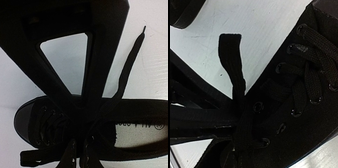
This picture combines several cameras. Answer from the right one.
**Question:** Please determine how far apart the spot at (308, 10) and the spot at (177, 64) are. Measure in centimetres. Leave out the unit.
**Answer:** 10.5

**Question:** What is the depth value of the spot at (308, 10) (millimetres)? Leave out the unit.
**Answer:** 116

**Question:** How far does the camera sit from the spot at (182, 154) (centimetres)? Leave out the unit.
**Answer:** 27.6

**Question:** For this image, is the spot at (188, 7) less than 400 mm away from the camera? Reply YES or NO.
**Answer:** YES.

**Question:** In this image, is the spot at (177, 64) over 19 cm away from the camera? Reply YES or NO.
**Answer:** NO.

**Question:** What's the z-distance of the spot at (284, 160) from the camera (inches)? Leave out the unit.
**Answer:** 4.9

